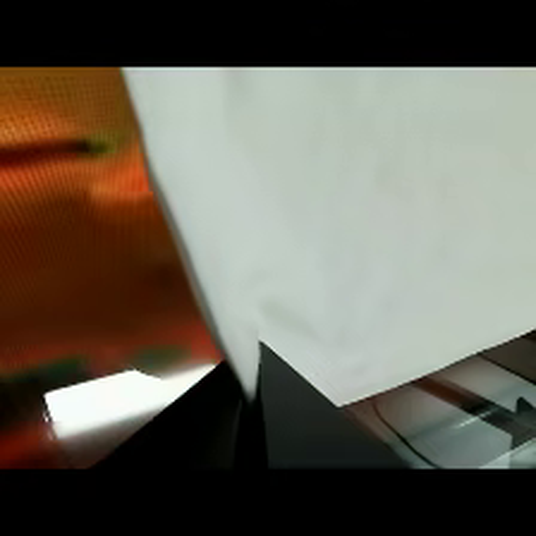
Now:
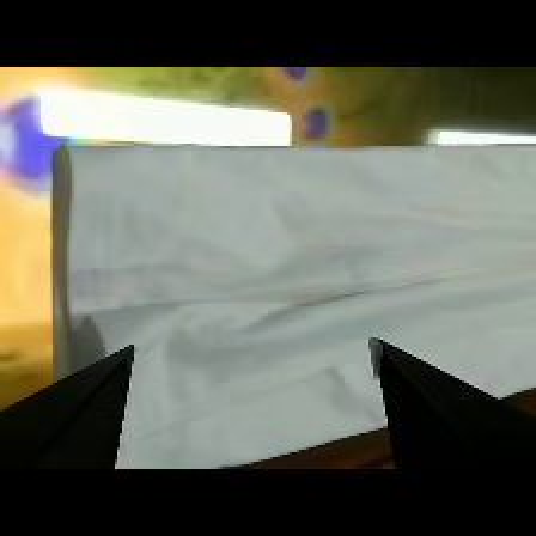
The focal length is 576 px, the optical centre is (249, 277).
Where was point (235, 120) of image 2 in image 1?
out of view
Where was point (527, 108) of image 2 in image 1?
out of view
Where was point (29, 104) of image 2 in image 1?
out of view
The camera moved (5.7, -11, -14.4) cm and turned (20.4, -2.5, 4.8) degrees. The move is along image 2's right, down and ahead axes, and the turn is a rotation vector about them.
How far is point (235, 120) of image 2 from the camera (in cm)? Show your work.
In image 1: out of view, so can't triangulate
Depth ≈ 30.0 cm
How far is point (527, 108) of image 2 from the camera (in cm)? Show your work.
In image 1: out of view, so can't triangulate
Depth ≈ 41.1 cm
